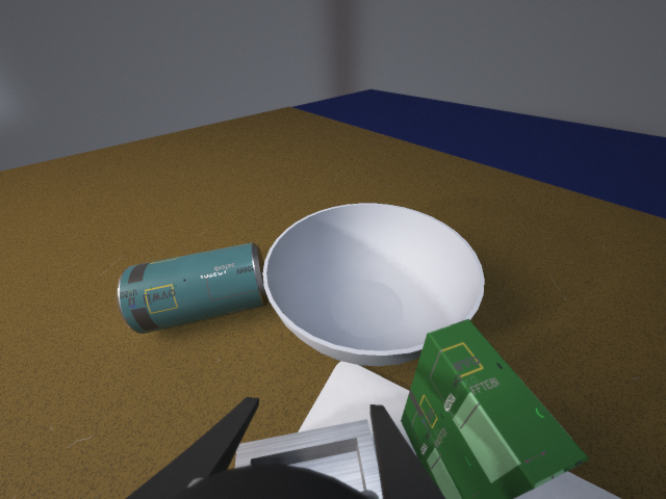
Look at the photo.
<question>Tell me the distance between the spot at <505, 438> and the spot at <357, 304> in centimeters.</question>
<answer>approximately 18.9 centimeters</answer>
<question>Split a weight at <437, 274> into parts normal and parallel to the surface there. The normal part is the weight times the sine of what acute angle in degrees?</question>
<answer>approximately 34°</answer>
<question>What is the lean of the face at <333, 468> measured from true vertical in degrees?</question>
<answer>approximately 90°</answer>
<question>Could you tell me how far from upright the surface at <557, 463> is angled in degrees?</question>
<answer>approximately 90°</answer>
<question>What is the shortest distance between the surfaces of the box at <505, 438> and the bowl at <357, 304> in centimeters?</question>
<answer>approximately 1.2 centimeters</answer>
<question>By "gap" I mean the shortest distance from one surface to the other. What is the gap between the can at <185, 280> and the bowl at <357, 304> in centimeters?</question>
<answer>approximately 1.3 centimeters</answer>
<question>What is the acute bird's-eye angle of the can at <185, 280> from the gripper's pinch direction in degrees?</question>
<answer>approximately 18°</answer>
